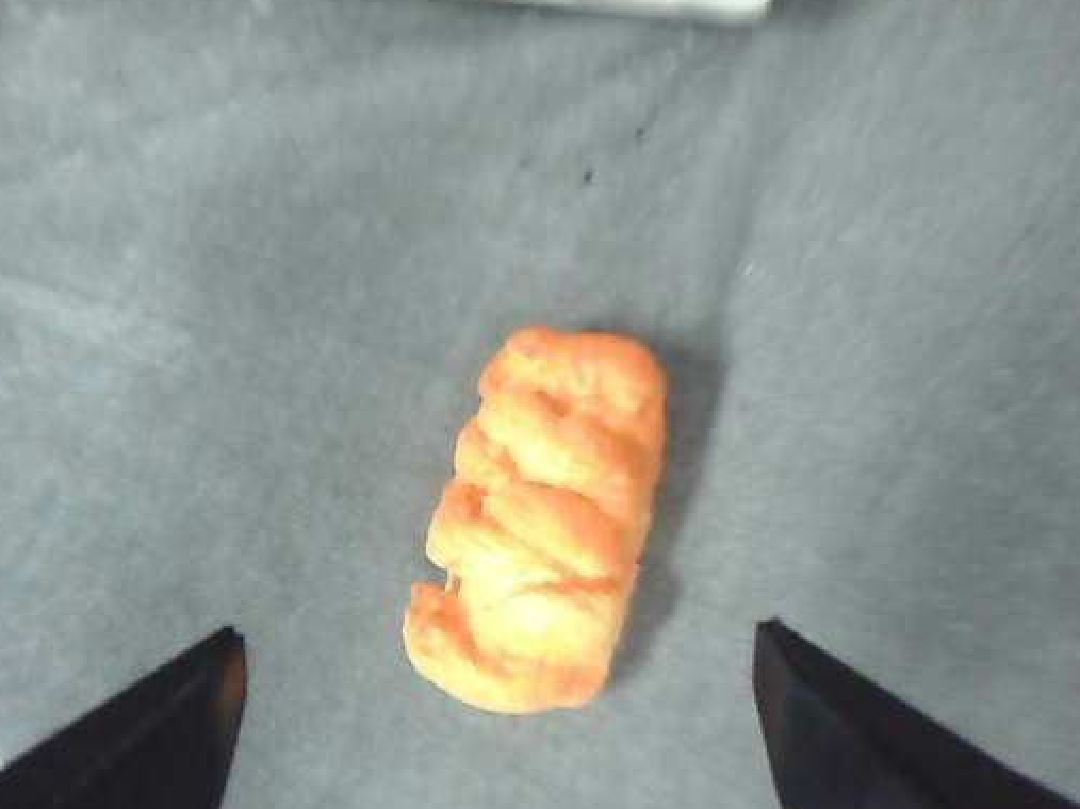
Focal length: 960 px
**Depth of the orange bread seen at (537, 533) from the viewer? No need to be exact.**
around 25 cm

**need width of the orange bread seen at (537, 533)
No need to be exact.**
around 6 cm

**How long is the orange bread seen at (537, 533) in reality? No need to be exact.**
around 10 cm

